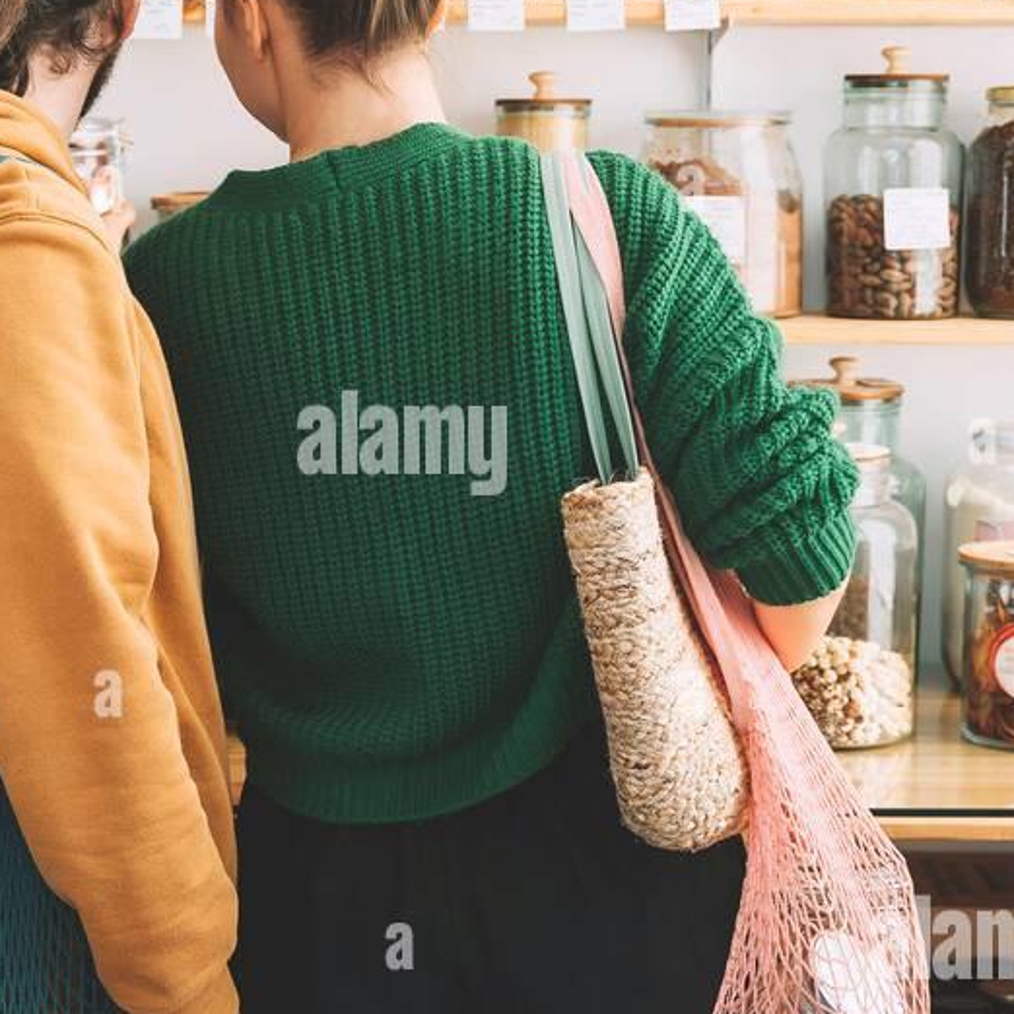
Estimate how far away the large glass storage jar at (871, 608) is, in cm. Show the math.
Opposite edges: (868, 444), (852, 753)
Physical size ≈ 32.0 cm
Apparent size = √((868 − 852)² + (753 − 444)²) = 309 px
Focal length ≈ 2320 px
Depth = focal length × physical size ÷ apparent size = 2320 × 32.0 ÷ 309 = 240.3 cm
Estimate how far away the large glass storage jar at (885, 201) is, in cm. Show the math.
Opposite edges: (892, 47), (892, 320)
Physical size ≈ 29.2 cm
Apparent size = 320 − 47 = 273 px
Depth = focal length × physical size ÷ apparent size = 2320 × 29.2 ÷ 273 = 248.1 cm
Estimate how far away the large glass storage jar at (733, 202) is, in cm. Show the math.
Opposite edges: (771, 114), (771, 318)
Physical size ≈ 21.7 cm
Apparent size = 318 − 114 = 204 px
Depth = focal length × physical size ÷ apparent size = 2320 × 21.7 ÷ 204 = 246.8 cm
